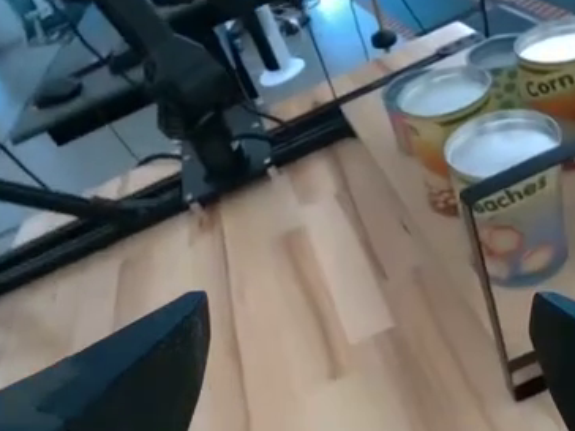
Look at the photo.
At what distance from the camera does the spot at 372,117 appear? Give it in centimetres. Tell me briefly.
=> The depth of the spot at 372,117 is 58.1 cm.
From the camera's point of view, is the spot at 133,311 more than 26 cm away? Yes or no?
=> yes
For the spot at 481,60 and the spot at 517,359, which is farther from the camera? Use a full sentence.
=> Depth comparison of the spot at 481,60 and the spot at 517,359: the farther is the spot at 481,60.
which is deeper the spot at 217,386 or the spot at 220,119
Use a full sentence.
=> Measured from the camera, the farther of the spot at 217,386 and the spot at 220,119 is the spot at 220,119.
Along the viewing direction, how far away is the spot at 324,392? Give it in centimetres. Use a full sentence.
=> The distance between the lens and the spot at 324,392 is 39.2 cm.
